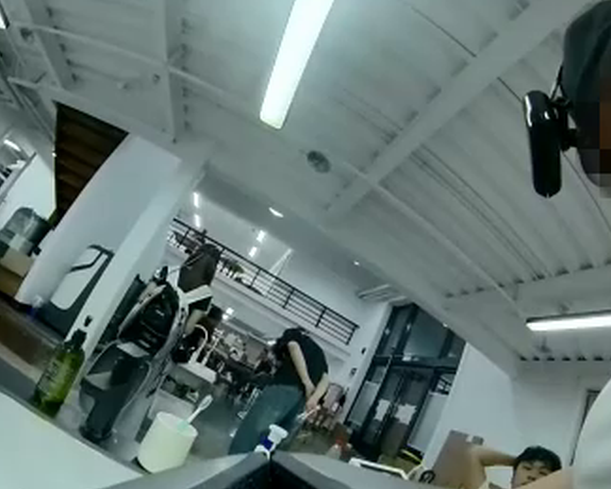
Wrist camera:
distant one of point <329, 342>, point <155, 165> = Point <329, 342>
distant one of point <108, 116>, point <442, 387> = Point <442, 387>
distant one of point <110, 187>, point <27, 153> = Point <27, 153>
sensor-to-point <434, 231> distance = 2.47 m
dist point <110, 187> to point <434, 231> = 3.31 m
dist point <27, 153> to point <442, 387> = 8.05 m
